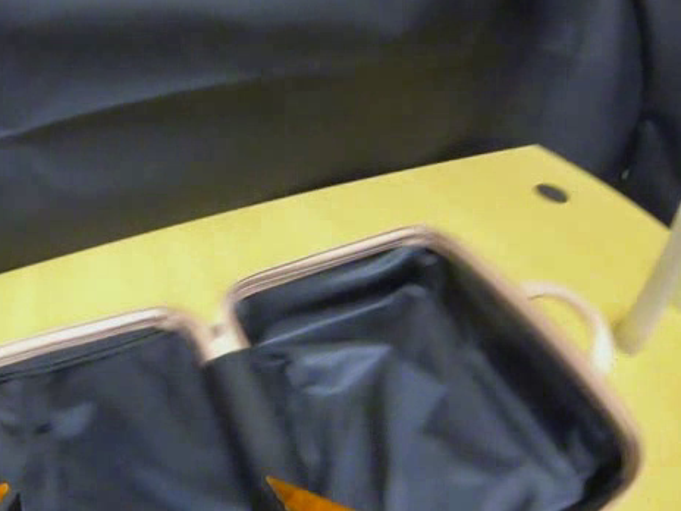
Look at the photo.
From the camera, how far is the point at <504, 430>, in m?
approx. 0.297 meters
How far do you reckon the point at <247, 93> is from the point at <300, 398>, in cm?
approx. 35.1 centimeters
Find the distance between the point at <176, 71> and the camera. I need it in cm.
approx. 41.6 centimeters
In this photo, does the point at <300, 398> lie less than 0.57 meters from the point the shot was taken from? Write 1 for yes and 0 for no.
1
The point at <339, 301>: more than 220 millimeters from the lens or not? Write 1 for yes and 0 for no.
1
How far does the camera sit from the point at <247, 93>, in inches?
approx. 18.3 inches
